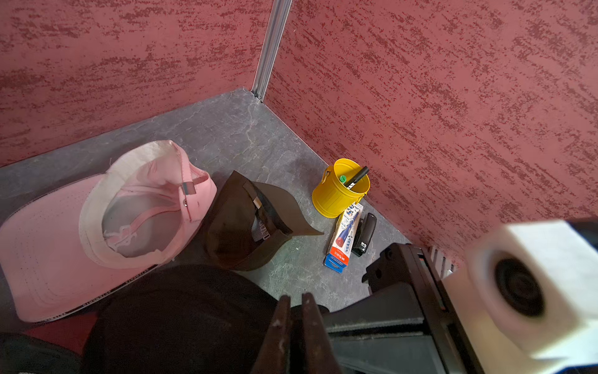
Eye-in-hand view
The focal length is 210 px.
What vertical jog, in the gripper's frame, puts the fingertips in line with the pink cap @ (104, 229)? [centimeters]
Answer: down 12.1
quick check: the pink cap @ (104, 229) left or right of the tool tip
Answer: left
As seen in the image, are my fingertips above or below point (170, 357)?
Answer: above
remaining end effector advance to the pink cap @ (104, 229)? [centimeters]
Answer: 20.7
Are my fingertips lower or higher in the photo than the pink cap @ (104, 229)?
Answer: lower
